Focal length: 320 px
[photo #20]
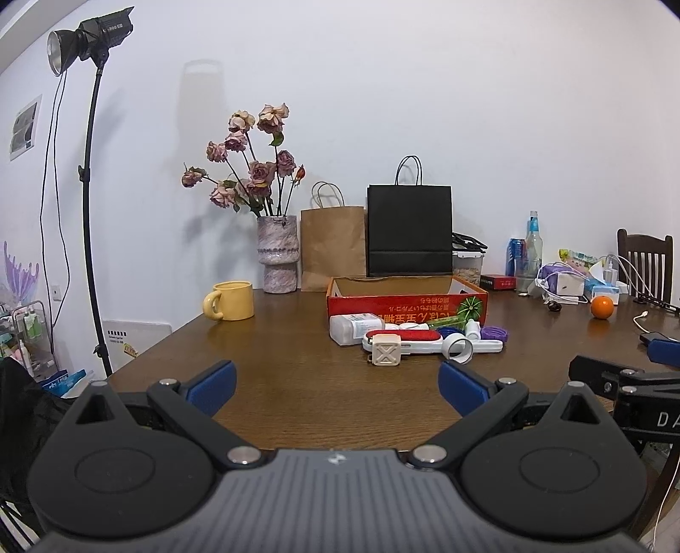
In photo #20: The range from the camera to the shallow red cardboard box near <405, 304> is 0.60 meters.
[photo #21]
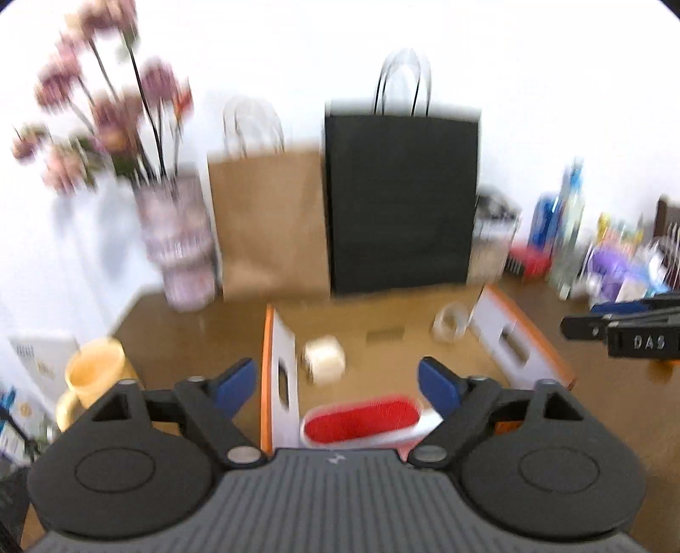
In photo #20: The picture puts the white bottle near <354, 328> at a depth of 0.53 meters.
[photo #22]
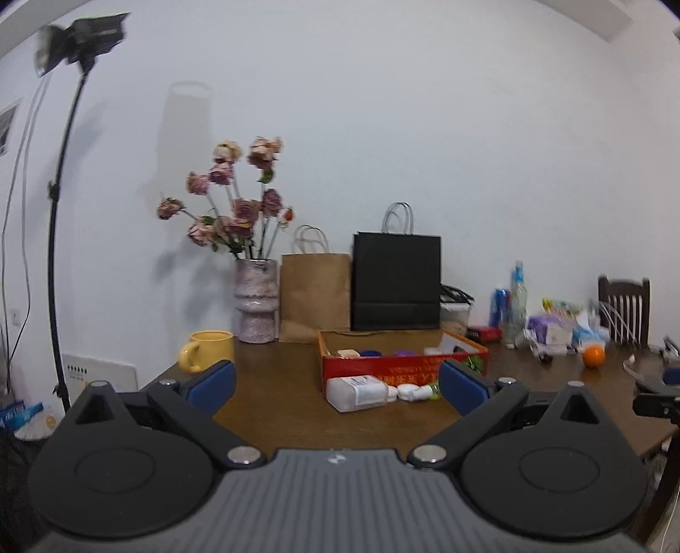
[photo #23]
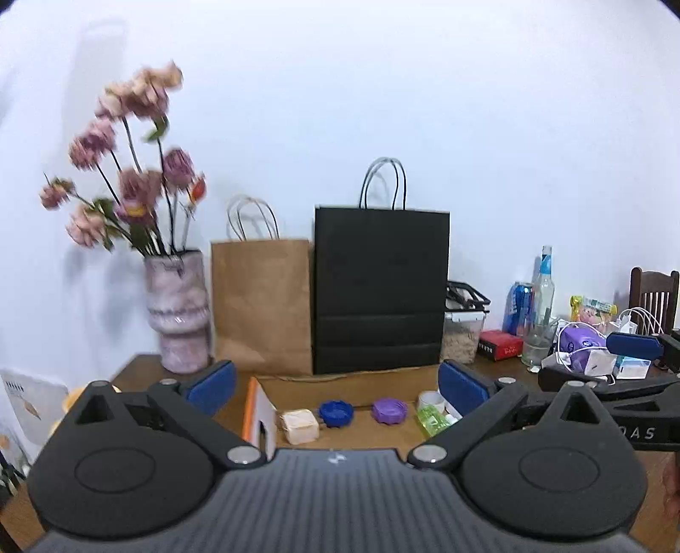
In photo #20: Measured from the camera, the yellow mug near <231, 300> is 0.69 meters away.
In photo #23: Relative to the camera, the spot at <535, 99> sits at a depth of 0.64 meters.
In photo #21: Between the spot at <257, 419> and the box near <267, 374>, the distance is 0.07 meters.
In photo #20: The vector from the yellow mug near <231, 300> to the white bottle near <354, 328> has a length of 0.31 meters.
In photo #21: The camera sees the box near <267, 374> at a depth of 0.31 meters.
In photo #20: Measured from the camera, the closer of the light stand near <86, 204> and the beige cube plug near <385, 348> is the beige cube plug.
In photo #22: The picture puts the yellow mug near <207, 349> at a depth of 0.59 meters.
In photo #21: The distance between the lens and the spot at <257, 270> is 0.57 meters.
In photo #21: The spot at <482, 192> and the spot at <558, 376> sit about 0.42 meters from each other.
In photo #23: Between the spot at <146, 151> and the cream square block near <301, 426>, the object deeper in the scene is the spot at <146, 151>.
